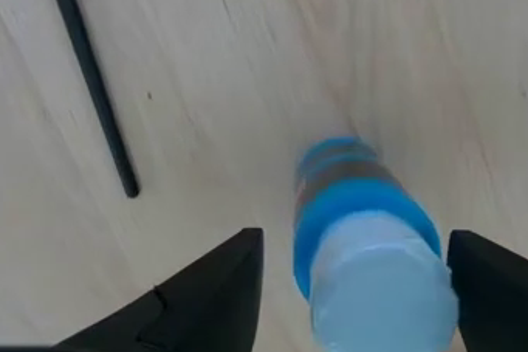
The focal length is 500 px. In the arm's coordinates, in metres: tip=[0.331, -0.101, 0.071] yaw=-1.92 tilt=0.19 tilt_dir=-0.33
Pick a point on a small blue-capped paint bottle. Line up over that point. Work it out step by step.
Small blue-capped paint bottle: pixel (370, 272)
Going straight down, the gripper lands at: (354, 250)
Offset right in the image: about 0.001 m
Offset up in the image: about 0.004 m
Image right, in the arm's axes = (cos(yaw), sin(yaw)) = (cos(-1.92), sin(-1.92)) = (-0.342, -0.940)
Image up, in the arm's axes = (-sin(yaw), cos(yaw)) = (0.940, -0.342)
Move = offset right * image right + offset up * image up = 0.001 * (-0.342, -0.940) + 0.004 * (0.940, -0.342) = (0.003, -0.002) m
Target = tip + move = (0.331, -0.101) + (0.003, -0.002) = (0.334, -0.103) m
Distance to move = sqrt(0.003^2 + (-0.002)^2) = 0.004 m
Already lined up (within 0.02 m)? 0.004 < 0.02, so yes
